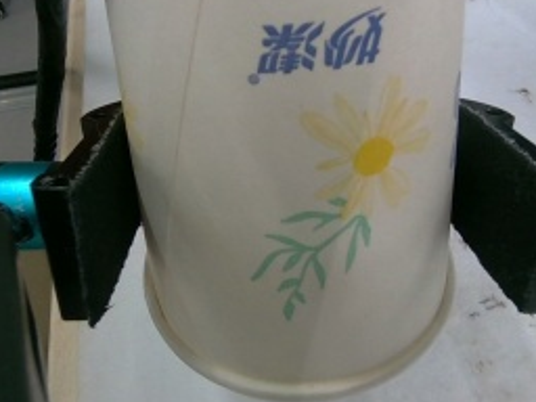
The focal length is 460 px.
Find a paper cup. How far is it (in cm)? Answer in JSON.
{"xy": [287, 5], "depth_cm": 6.3}
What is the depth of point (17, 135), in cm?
129.4
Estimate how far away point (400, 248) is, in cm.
8.2
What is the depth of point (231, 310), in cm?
8.4
